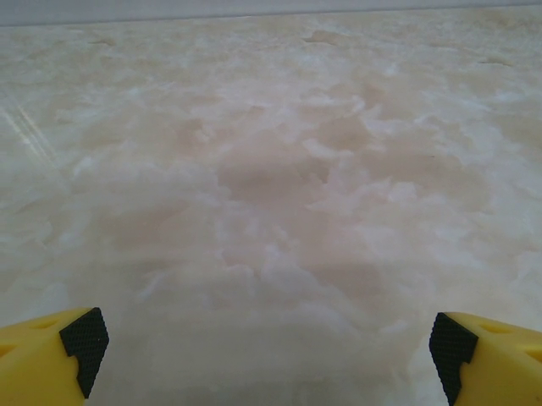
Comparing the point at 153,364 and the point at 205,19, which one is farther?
the point at 205,19

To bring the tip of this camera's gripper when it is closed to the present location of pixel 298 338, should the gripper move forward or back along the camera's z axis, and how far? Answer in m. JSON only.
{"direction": "forward", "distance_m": 0.056}

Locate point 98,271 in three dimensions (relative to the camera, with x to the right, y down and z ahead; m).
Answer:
(-0.087, 0.034, 0.172)

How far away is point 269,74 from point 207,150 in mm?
103

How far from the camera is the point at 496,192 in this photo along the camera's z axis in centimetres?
20.2

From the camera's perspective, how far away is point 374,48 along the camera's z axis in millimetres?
310

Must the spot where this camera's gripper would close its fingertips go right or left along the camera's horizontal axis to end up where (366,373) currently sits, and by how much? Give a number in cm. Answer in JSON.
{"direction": "right", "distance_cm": 4.2}

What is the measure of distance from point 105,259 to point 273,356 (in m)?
0.101

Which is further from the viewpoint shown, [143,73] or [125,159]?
[143,73]

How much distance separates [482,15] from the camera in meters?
0.351

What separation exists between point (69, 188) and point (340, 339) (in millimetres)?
182

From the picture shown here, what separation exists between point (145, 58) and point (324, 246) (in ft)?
0.808

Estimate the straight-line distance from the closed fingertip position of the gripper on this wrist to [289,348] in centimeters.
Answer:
6.2

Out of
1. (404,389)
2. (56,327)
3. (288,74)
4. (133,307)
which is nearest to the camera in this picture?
(56,327)

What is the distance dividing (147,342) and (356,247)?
11.3 cm

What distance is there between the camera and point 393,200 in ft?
0.650

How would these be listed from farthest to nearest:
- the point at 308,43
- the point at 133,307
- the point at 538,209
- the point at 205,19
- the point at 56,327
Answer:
the point at 205,19 → the point at 308,43 → the point at 538,209 → the point at 133,307 → the point at 56,327

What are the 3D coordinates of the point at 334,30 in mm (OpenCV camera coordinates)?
(70, -176, 333)

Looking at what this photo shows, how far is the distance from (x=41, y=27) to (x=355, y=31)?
0.326 m

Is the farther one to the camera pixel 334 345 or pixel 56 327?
pixel 334 345

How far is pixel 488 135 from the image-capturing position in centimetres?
23.4

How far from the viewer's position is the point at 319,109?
0.833 ft

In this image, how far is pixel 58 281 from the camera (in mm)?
168

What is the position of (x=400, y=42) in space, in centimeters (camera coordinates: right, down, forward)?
(13.0, -15.7, 31.8)

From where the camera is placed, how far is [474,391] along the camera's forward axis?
76mm

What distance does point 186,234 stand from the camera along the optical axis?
0.185 m

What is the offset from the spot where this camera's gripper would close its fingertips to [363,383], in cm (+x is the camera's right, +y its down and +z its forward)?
(4.0, 4.0, 4.4)
